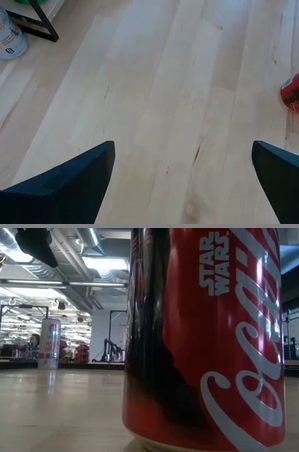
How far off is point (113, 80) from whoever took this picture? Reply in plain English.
Around 33.7 cm.

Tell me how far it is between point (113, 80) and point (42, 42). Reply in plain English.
It comes to 14.1 cm.

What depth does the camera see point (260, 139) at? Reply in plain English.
It's about 31.4 cm away.

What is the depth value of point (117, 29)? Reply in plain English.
36.9 cm.

